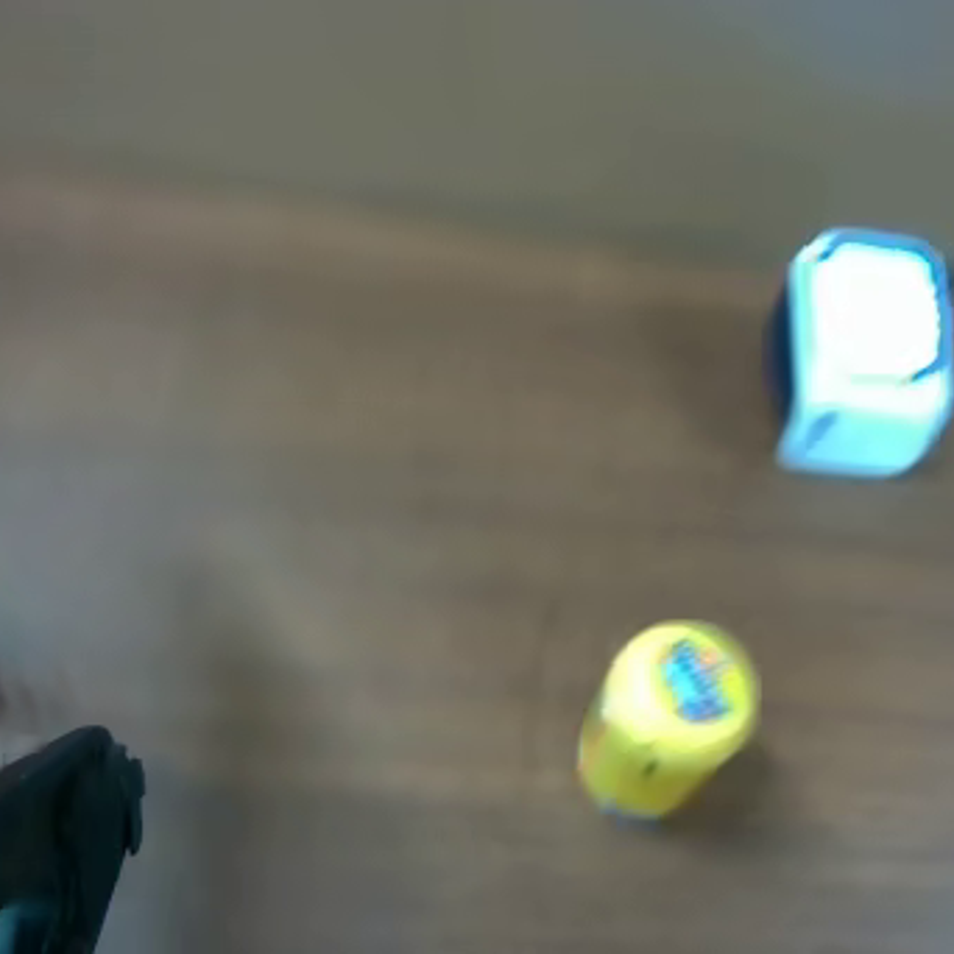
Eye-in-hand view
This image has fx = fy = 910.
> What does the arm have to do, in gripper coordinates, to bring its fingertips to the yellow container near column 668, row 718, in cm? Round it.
Right 3 cm, down 16 cm and forward 19 cm
